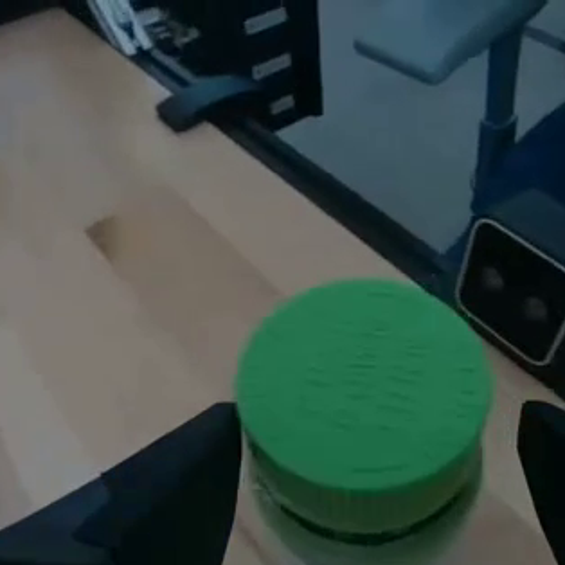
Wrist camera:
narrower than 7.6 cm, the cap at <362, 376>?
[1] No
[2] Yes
2
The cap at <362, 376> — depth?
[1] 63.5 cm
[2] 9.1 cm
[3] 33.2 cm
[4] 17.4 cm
2
